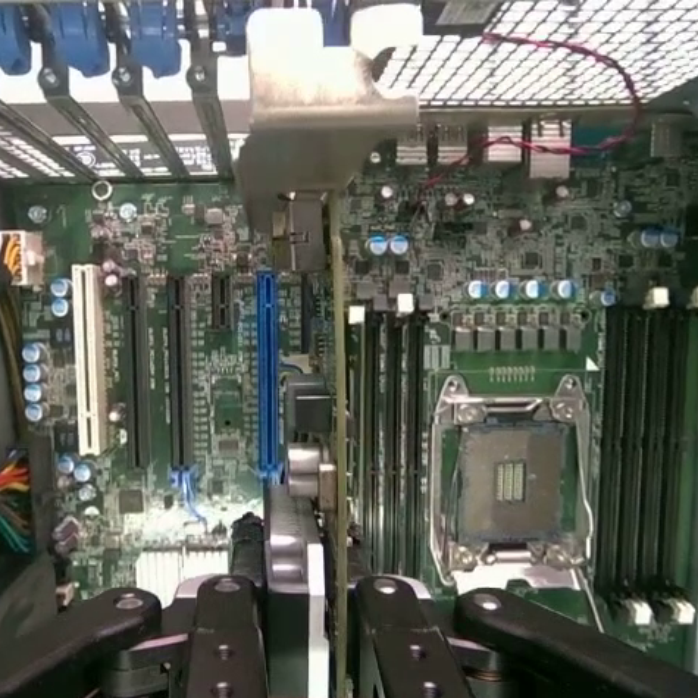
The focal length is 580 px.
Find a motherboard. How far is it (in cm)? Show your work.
Position in the image: (519, 309)
Opposite edges: (28, 417), (686, 398)
Span in pixels = sqrt((686 - 28)^2 + (417 - 398)^2) = 658 px
Physical span: about 30.7 cm
Depth = focal length * physical span / span in pixels = 580 * 30.7 / 658 = 27.1 cm
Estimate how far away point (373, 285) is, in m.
0.265
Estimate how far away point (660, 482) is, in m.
0.276
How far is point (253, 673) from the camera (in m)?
0.076
